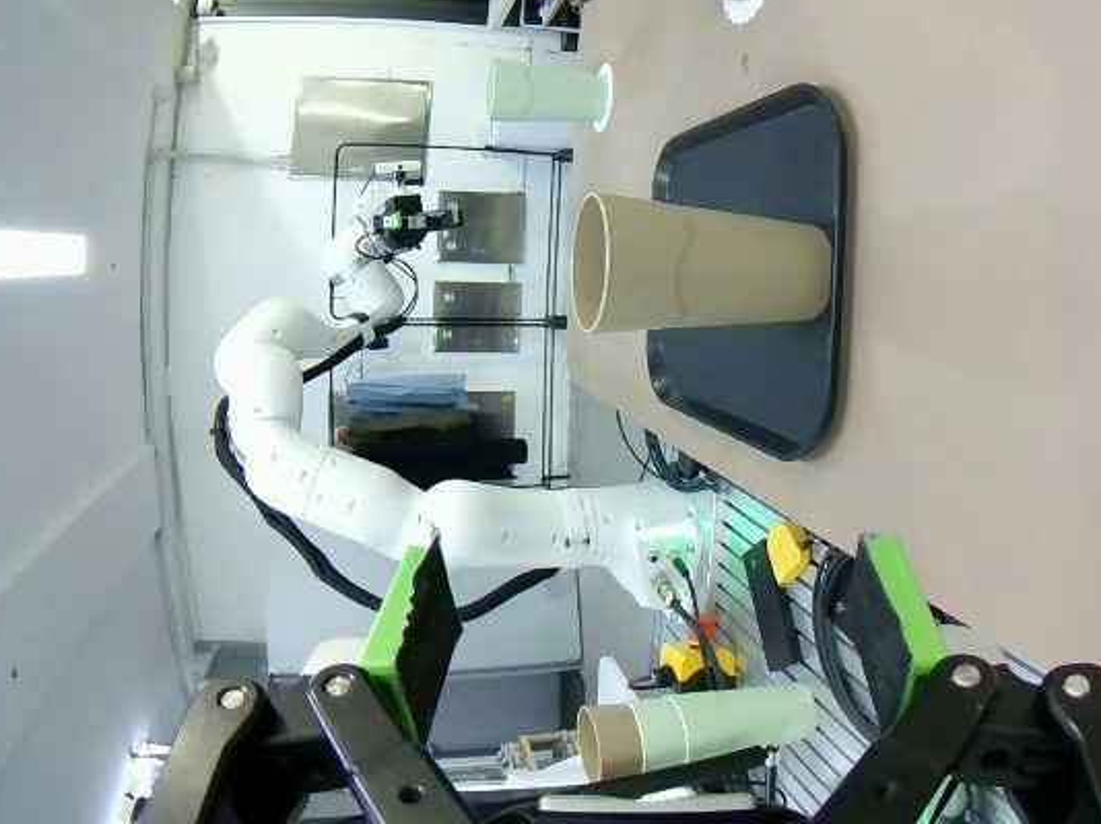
Planning a pinch grasp on the tray cup near (x=695, y=268): how wide is it?
a: 7.2 cm
b: 13.1 cm
c: 4.0 cm
d: 2.2 cm
=> a
I need the length of the tray cup near (x=695, y=268).
a: 16.9 cm
b: 26.2 cm
c: 11.0 cm
=> a
